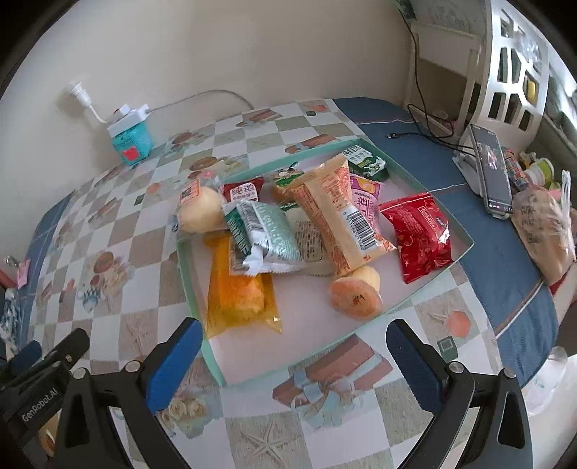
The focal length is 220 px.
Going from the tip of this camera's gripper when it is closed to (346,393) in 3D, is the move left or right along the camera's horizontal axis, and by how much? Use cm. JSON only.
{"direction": "right", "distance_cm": 4.5}

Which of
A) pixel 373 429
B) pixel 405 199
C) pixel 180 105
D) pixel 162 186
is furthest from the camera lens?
pixel 180 105

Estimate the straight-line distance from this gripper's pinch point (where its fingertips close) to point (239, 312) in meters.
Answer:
0.057

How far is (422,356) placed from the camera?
6.9cm

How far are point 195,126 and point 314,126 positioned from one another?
30.4cm

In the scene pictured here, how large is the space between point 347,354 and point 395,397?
0.200 feet

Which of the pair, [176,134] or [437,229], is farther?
[176,134]

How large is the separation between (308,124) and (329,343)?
39.8cm

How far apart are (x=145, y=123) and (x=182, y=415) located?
60.5 centimetres

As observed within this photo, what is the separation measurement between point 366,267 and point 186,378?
20.0 cm

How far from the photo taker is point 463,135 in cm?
29.9

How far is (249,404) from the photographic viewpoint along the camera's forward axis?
15.7 centimetres

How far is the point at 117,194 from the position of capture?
35.0 cm

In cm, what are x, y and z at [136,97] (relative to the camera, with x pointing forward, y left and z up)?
(32.8, 37.2, 37.4)

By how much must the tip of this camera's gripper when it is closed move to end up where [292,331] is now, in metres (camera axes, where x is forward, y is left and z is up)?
(0.062, 0.001, -0.033)

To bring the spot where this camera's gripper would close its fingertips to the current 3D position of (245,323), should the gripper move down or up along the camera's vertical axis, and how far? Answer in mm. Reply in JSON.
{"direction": "down", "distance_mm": 20}

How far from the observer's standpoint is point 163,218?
0.945 feet

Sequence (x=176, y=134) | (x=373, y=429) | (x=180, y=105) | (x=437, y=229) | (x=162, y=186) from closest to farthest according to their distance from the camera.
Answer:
(x=373, y=429) → (x=437, y=229) → (x=162, y=186) → (x=180, y=105) → (x=176, y=134)

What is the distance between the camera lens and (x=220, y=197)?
0.710 feet

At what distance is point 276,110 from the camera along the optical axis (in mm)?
434

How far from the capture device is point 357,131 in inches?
14.39

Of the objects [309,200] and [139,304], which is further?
[139,304]

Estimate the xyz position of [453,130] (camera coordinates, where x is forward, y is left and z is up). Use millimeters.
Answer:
(361, -382, 293)

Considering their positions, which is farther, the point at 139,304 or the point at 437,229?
the point at 139,304

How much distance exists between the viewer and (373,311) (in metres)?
0.173

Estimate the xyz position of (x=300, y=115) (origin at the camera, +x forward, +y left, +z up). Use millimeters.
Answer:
(419, -17, 303)

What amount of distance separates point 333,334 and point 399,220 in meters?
0.126
